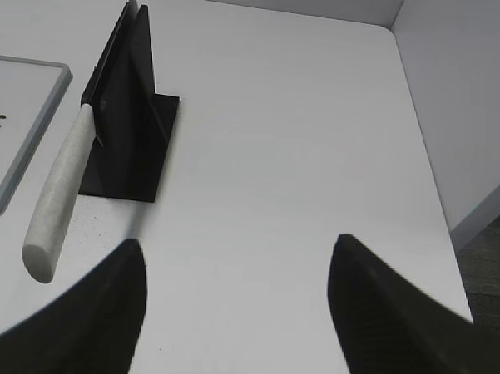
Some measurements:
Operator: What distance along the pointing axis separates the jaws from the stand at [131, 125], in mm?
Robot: Roughly 291 mm ahead of the tips.
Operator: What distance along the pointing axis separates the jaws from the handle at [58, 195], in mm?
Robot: Roughly 142 mm ahead of the tips.
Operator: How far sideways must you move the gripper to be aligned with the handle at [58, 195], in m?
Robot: 0.115 m left, roughly.
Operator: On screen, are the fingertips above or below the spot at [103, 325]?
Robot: In the shot, the fingertips are above the spot at [103, 325].
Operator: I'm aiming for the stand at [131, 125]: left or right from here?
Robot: Left.
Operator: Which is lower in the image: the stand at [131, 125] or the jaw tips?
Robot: The jaw tips are lower in the image.
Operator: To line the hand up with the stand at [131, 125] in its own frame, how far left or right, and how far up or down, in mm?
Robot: Shift 102 mm left and 39 mm down.
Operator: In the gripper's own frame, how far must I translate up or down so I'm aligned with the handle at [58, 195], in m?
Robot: The gripper should go 0.043 m down.
